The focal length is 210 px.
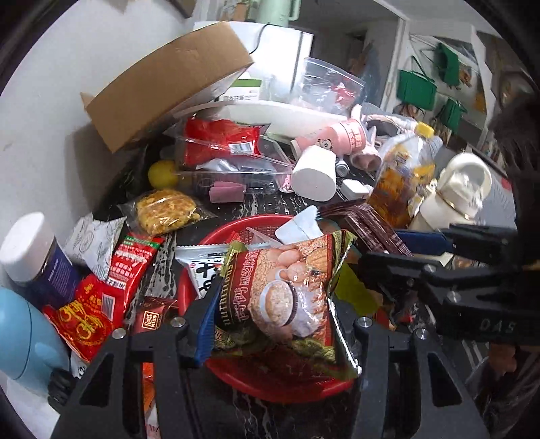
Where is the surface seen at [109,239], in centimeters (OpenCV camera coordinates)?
(-19.3, 1.3, 19.7)

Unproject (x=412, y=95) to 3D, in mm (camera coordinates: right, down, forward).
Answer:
(1294, -1198, 1227)

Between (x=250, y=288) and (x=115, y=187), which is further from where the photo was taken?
(x=115, y=187)

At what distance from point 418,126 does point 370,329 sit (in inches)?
12.60

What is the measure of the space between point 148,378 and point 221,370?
7.6 cm

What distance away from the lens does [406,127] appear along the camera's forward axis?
18.81 inches

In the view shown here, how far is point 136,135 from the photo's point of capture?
219mm

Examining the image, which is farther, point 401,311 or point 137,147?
point 137,147

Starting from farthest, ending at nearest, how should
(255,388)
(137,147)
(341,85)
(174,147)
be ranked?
(341,85) > (137,147) > (174,147) > (255,388)

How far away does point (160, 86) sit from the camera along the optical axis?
0.621 feet

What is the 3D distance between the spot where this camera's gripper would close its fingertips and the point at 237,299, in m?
0.05

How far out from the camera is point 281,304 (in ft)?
0.25

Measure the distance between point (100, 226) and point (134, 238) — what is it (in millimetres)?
51

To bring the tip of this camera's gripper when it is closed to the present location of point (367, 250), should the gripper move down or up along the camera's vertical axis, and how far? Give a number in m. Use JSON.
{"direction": "up", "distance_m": 0.021}

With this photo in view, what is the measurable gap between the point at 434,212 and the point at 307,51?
0.88 metres

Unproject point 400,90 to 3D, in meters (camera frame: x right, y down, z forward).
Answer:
(1.182, -1.237, 1.262)

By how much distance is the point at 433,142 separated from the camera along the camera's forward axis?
43.1cm

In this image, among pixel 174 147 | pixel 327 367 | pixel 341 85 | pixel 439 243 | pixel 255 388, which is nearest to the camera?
pixel 327 367

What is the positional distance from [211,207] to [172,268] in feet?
0.41

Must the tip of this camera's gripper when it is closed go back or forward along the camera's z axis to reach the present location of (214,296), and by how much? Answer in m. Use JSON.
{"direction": "back", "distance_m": 0.039}

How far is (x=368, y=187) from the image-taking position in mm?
395

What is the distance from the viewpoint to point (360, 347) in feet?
0.21

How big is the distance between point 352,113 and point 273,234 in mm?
518

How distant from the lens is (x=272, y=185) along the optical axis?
35.9 centimetres

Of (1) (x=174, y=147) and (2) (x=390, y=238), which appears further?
(1) (x=174, y=147)

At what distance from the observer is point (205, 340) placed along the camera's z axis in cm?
7.6

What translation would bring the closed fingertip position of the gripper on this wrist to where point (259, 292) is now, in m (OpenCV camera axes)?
(-0.003, -0.009, -0.050)
